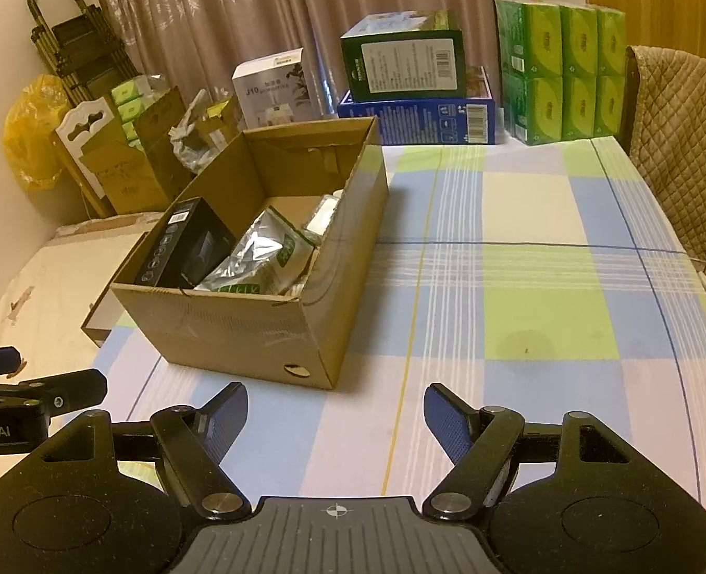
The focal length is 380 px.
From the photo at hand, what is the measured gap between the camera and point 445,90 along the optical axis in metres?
0.59

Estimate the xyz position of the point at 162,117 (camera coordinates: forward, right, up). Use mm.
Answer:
(1207, -690, 629)

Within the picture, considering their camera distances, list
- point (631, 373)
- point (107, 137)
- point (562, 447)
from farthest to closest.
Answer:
point (107, 137), point (631, 373), point (562, 447)

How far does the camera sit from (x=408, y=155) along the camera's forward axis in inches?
25.65

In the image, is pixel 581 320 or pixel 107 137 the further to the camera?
pixel 107 137

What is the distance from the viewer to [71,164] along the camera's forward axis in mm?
1153

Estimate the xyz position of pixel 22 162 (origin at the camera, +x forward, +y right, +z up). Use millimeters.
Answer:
(1089, -1325, 518)

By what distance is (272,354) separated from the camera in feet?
1.10

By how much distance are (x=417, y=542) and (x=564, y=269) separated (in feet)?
1.47

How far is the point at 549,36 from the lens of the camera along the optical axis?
0.48m

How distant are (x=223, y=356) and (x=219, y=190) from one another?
0.832ft

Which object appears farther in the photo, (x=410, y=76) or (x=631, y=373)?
(x=410, y=76)

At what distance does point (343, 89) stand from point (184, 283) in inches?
58.84

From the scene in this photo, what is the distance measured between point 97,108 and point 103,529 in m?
1.81

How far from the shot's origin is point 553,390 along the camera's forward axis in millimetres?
319

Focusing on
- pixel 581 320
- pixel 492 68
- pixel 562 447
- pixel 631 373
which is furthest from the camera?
pixel 492 68

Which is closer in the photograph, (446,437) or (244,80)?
(446,437)

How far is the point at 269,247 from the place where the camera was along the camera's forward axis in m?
0.43

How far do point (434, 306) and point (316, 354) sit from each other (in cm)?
15.7

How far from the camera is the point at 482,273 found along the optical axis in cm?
43.8

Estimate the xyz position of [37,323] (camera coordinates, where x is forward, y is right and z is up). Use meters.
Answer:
(0.973, -1.043, -0.114)

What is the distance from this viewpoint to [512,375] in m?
0.34

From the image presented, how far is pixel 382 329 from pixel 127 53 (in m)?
2.10
